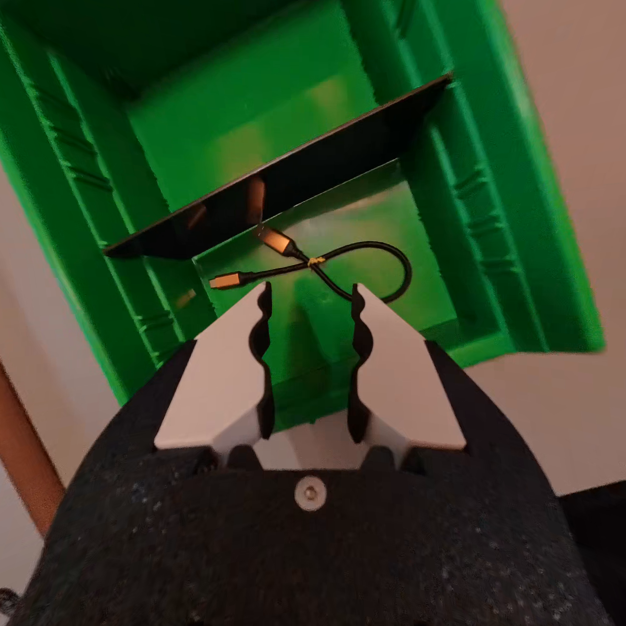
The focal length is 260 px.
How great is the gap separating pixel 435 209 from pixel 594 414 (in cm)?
21.0

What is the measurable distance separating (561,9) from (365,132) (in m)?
0.183

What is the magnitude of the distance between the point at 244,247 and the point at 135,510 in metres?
0.192

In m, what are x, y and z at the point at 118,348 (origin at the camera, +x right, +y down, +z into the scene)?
(-0.102, 0.018, 0.138)

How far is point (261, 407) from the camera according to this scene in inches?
2.78

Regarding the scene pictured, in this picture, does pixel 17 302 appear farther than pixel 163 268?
Yes

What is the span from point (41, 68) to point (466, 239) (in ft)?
0.888

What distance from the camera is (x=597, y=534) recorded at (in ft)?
0.792

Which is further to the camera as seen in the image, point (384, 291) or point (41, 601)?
point (384, 291)

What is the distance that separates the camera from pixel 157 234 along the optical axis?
0.494ft

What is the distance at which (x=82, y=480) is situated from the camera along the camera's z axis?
5.5cm

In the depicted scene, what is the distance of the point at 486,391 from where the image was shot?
215mm

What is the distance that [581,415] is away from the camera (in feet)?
0.690

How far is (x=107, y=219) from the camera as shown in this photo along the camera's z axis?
0.160 metres

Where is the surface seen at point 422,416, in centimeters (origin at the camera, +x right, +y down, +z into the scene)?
(2.8, 2.7, 6.8)

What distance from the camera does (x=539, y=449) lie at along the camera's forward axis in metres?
0.217

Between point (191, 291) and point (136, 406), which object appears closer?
point (136, 406)
